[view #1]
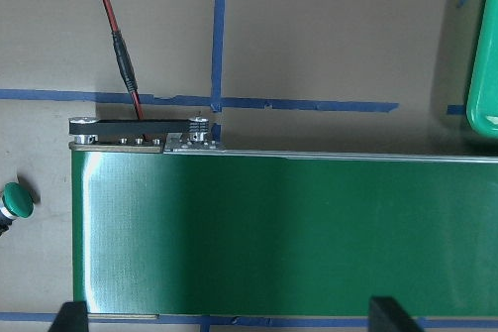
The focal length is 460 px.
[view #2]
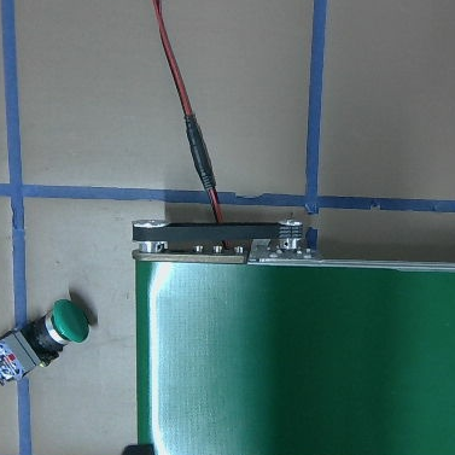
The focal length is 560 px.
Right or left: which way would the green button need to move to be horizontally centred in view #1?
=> right
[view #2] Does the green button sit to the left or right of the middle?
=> left
